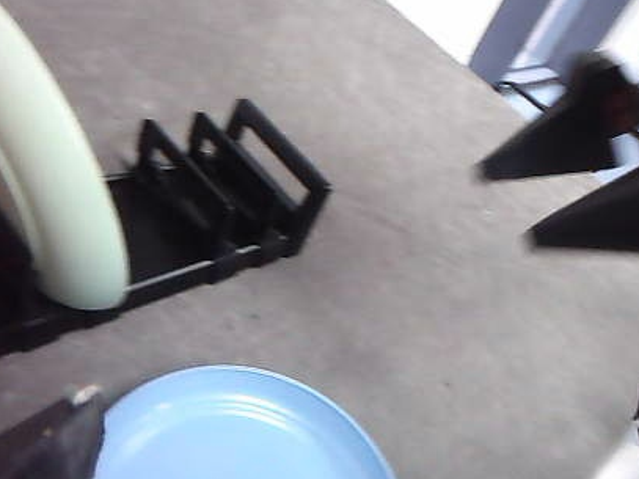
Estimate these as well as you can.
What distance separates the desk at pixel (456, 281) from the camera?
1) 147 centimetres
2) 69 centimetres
2) 69 centimetres
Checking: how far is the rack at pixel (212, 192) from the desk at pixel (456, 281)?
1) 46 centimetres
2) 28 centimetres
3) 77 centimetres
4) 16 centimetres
2) 28 centimetres
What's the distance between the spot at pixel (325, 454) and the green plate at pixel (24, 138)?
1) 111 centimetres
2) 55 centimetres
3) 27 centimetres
3) 27 centimetres
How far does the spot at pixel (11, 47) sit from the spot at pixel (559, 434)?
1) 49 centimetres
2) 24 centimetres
1) 49 centimetres
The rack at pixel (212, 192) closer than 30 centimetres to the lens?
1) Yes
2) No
2) No
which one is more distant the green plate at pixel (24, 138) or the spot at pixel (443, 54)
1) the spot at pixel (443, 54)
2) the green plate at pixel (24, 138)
1) the spot at pixel (443, 54)
